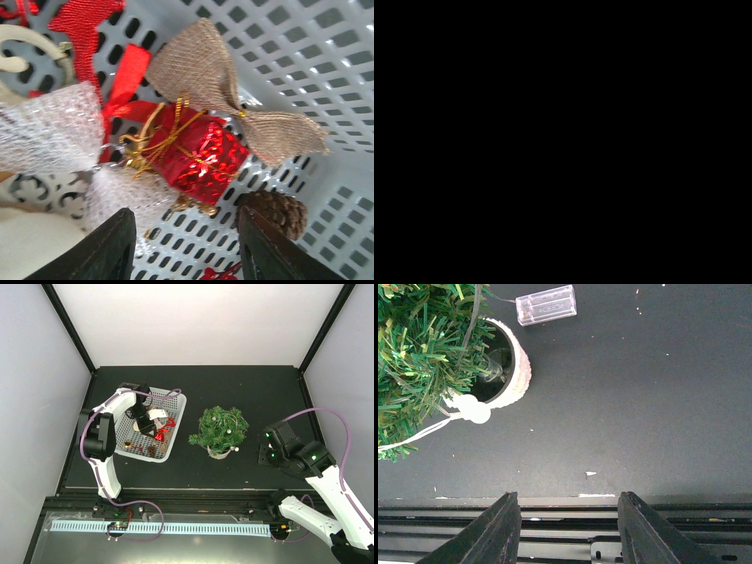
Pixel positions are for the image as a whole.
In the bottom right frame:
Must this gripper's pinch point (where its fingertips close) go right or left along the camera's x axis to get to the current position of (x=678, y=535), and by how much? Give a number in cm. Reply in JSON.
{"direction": "right", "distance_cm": 2.7}

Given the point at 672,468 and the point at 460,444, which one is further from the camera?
the point at 460,444

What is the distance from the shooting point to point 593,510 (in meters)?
0.301

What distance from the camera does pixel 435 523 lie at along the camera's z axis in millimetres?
354

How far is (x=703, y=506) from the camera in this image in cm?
26.6

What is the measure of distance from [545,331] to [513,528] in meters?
0.273

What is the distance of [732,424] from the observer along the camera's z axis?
257mm

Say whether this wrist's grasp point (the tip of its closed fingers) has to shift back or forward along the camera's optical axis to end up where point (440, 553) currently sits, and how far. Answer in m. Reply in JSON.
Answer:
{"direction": "back", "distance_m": 0.043}

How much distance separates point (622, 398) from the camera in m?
0.284

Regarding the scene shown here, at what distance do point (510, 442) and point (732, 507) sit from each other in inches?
11.11

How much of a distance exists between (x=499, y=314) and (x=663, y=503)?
33.0cm

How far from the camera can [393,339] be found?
0.094m

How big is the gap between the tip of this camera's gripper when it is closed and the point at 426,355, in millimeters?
87

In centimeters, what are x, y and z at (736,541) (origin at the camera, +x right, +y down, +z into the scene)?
(19.7, 13.2, 25.6)

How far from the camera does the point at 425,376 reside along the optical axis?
0.353ft

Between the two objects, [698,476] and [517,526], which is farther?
[698,476]

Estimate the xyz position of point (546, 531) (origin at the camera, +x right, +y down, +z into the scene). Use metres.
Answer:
(-0.023, 0.146, 0.310)

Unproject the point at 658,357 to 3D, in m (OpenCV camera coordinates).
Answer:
(0.115, -0.081, 0.273)

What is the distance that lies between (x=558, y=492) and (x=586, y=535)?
0.066 m

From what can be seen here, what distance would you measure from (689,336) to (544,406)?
0.637 feet

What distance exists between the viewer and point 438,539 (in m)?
0.347

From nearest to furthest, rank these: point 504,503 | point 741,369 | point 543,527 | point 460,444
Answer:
point 504,503
point 741,369
point 543,527
point 460,444

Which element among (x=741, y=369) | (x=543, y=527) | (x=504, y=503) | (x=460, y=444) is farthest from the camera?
(x=460, y=444)

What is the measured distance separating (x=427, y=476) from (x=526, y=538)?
18.1 centimetres

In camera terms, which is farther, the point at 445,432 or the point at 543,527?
the point at 445,432

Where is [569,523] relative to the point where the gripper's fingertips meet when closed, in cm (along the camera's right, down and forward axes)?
(0.6, 10.1, 21.5)

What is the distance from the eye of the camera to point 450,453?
341 millimetres
